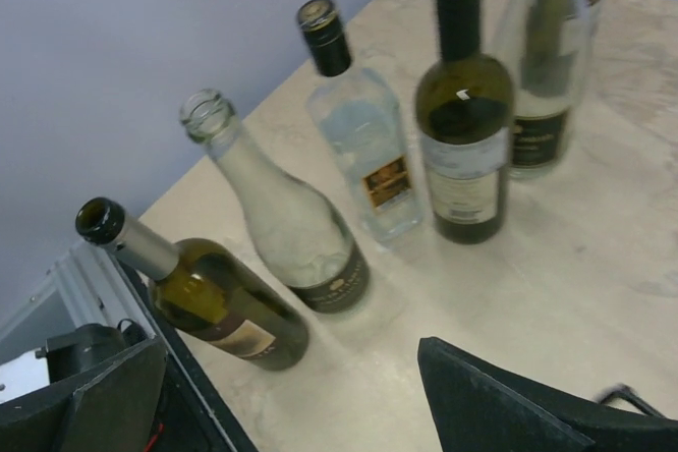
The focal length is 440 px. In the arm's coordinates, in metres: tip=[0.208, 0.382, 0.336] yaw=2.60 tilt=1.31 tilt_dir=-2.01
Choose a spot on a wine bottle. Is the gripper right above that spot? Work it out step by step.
Wine bottle: pixel (213, 299)
Where the gripper would land: (418, 446)
Gap right in the picture ≈ -0.112 m
Gap up in the picture ≈ 0.087 m
Picture right, in the arm's axes = (cos(yaw), sin(yaw)) = (cos(2.60), sin(2.60)) = (-0.857, 0.516)
Picture up, in the arm's axes = (-sin(yaw), cos(yaw)) = (-0.516, -0.857)
Move = gap right · picture right + gap up · picture up = -0.112 · (-0.857, 0.516) + 0.087 · (-0.516, -0.857) = (0.051, -0.132) m
Target = tip + move = (0.208, 0.382) + (0.051, -0.132) = (0.259, 0.250) m
Length of the move = √(0.051² + (-0.132)²) = 0.142 m
Lined up (within 0.02 m)? 0.142 ≥ 0.02, so no
